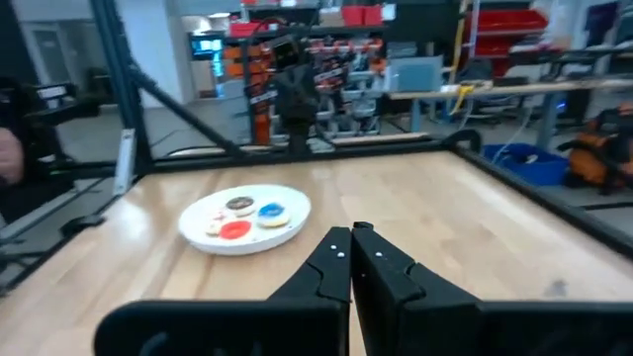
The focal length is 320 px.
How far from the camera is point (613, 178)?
6.739 ft

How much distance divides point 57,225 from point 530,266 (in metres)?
0.670

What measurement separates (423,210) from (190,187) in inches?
17.25

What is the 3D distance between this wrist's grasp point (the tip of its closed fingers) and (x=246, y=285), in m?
0.281

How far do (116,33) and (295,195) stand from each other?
0.498m

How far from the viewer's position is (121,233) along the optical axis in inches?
18.51

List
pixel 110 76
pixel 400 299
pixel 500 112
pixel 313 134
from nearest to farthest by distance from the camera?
pixel 400 299
pixel 110 76
pixel 313 134
pixel 500 112

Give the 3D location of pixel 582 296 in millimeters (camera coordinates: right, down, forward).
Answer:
(266, 119, 320)

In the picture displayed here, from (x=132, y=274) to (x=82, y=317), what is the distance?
2.70 inches

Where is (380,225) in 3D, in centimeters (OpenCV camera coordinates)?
(9.1, 6.9, 46.4)

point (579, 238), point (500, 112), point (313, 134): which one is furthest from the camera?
point (500, 112)

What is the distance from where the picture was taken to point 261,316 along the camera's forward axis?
3.5cm

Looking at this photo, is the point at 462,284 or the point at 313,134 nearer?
the point at 462,284

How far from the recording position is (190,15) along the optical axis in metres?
4.158

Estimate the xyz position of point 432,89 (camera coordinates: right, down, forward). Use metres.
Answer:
(0.797, -0.617, 2.214)

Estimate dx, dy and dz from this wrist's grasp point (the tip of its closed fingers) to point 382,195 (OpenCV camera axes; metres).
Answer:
(0.102, 0.011, 0.453)

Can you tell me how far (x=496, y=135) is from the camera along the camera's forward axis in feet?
10.062

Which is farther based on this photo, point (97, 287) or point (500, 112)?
point (500, 112)

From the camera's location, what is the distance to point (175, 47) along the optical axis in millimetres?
4388

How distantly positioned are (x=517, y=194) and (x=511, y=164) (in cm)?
208.2

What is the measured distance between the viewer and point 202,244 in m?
0.405

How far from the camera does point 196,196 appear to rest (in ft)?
1.929

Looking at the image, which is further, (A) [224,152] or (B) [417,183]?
(A) [224,152]

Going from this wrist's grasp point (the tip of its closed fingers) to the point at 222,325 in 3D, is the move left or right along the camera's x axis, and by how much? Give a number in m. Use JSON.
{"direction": "left", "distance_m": 0.021}

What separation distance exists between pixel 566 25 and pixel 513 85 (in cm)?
94.1

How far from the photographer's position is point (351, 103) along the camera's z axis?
2429 mm

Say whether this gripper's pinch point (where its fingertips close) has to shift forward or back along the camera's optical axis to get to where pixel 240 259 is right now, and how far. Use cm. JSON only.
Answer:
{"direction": "forward", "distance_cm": 29.1}
